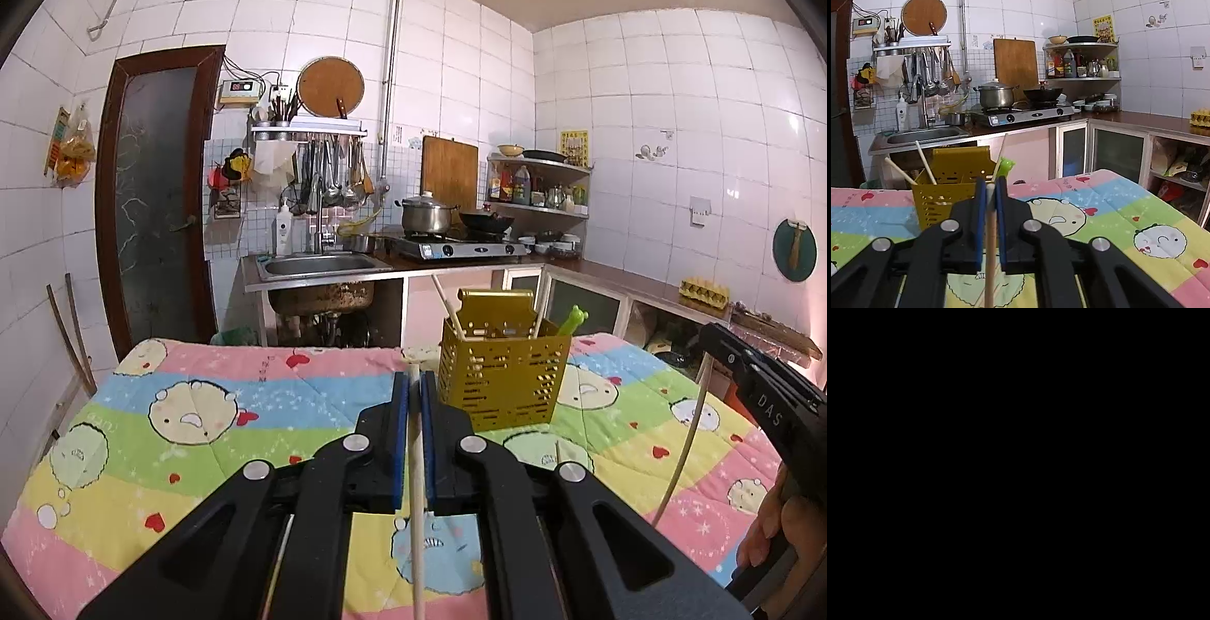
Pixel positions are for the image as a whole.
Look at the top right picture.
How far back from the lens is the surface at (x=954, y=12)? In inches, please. ~58.8 inches.
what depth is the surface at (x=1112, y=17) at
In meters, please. ~1.771 meters.
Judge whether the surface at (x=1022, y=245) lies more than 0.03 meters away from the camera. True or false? True.
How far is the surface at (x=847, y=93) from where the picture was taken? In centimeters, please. ~123.2 centimeters.
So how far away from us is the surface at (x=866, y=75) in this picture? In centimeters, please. ~112.0 centimeters.
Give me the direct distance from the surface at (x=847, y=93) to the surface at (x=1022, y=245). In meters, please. ~1.775 meters.
